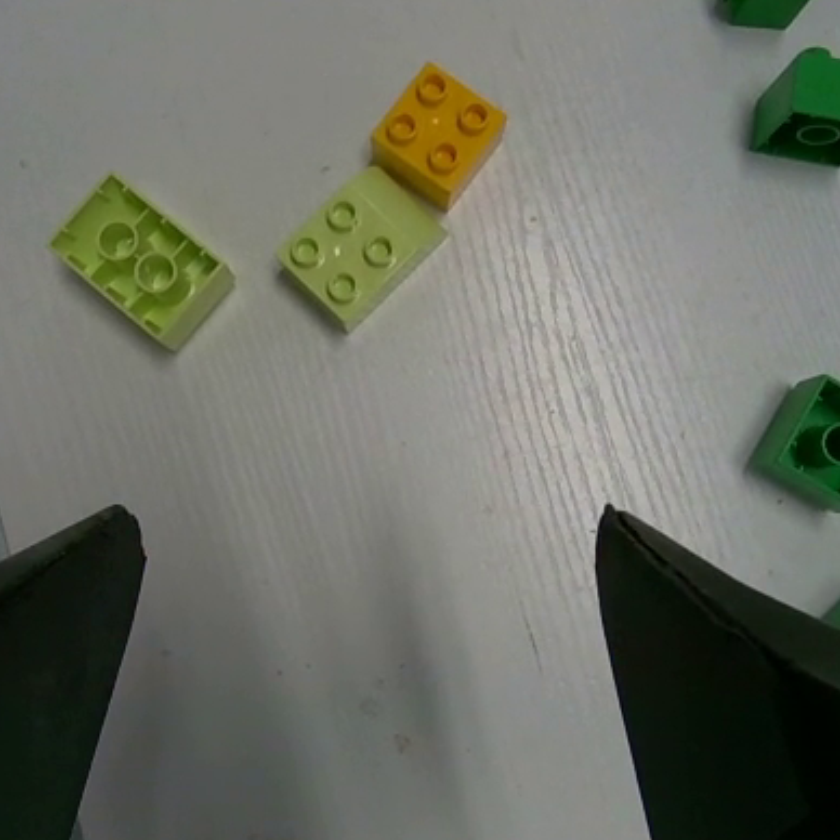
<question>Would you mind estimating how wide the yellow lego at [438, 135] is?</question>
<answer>Roughly 3.4cm</answer>
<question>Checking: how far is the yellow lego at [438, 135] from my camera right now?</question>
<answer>Roughly 26.9cm</answer>
